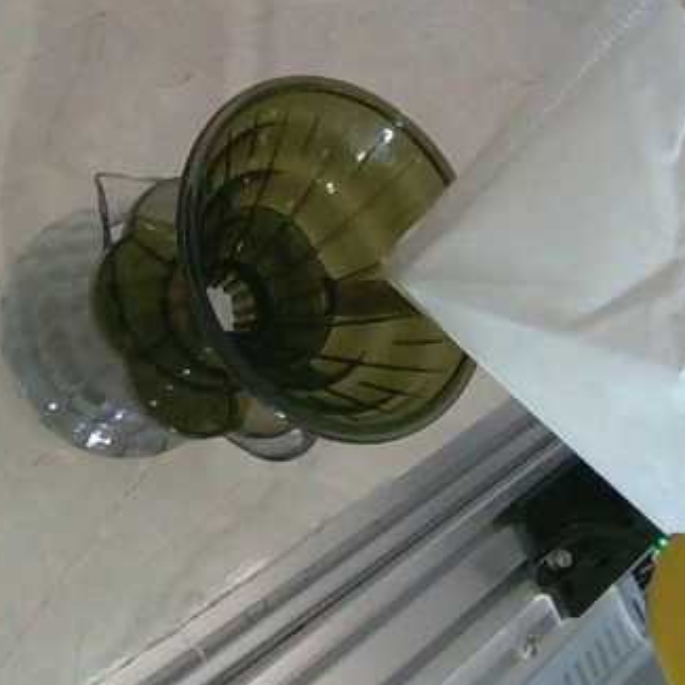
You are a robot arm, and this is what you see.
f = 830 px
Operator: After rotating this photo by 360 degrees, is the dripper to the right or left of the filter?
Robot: Left
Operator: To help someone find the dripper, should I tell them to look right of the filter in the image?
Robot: No
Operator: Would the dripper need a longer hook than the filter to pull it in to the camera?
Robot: Yes
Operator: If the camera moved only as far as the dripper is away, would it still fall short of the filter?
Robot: No
